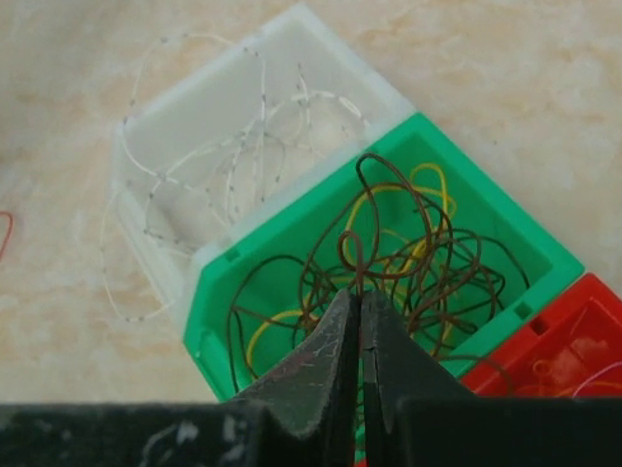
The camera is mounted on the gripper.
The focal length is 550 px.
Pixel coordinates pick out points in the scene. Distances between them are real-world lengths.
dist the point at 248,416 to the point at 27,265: 432 mm
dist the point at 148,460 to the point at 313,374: 56 mm
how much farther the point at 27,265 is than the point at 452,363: 189 mm
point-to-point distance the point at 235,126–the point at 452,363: 222 mm
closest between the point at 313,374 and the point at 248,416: the point at 248,416
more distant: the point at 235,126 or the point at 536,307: the point at 235,126
